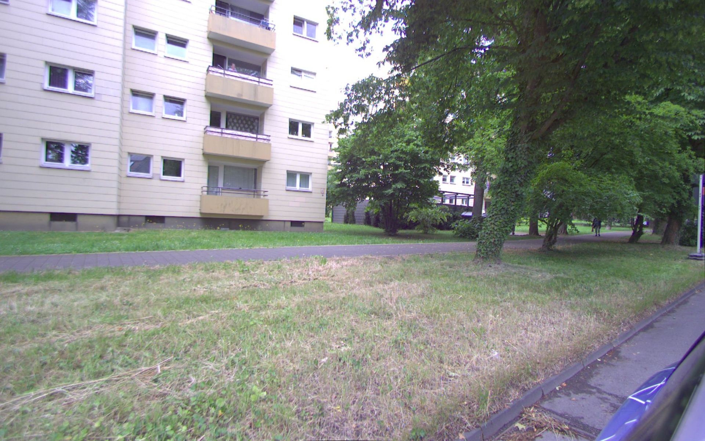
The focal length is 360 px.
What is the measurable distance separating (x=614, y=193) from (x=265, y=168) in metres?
14.4

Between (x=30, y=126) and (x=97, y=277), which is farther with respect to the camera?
(x=30, y=126)

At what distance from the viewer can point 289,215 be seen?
1910cm

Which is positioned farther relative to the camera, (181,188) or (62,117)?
(181,188)

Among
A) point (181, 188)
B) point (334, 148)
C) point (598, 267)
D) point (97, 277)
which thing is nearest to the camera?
point (97, 277)

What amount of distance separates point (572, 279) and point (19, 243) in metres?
13.3

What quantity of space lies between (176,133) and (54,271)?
463 inches

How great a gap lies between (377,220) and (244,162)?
34.0ft

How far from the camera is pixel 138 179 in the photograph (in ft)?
51.7

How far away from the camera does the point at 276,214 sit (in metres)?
18.7

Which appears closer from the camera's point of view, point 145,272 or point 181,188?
point 145,272

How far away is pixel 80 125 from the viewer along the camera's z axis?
13.5 m

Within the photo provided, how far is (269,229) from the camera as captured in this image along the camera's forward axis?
1860cm

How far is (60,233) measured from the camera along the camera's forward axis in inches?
475

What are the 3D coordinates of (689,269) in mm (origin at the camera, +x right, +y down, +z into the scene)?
(9163, 1385, 9765)

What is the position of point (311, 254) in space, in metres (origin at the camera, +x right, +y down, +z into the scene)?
(-0.96, 0.97, 9.67)

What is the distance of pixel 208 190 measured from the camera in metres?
18.2

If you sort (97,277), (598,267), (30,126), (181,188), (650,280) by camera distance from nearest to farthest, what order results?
(97,277)
(650,280)
(598,267)
(30,126)
(181,188)

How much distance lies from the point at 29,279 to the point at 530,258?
36.4 feet

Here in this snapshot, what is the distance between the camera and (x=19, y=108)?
499 inches

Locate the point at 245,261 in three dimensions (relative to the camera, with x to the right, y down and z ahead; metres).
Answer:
(-2.19, 0.93, 7.80)

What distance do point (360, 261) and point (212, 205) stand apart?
10.3 metres

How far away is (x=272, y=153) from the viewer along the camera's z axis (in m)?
18.6
